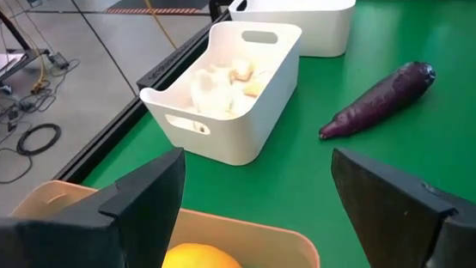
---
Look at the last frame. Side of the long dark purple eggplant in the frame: right.
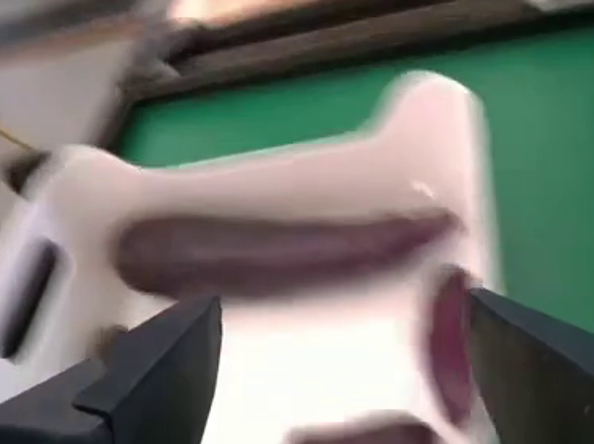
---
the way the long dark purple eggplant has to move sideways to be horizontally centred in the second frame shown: right.
